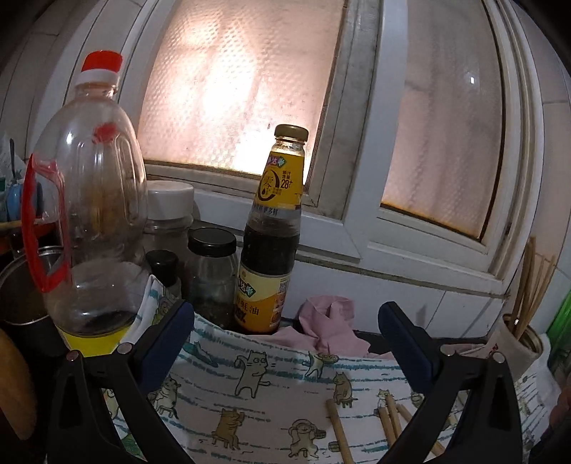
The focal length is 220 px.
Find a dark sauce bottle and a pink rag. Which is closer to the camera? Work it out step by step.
Dark sauce bottle: at (268, 250), depth ≈ 21.2 cm
Pink rag: at (331, 325), depth ≈ 24.2 cm
Depths: 21.2 < 24.2
Answer: dark sauce bottle
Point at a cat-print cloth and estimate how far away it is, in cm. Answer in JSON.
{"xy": [257, 403], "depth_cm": 16.3}
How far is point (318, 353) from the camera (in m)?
0.212
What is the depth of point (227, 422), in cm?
13.7
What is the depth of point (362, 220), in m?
0.256
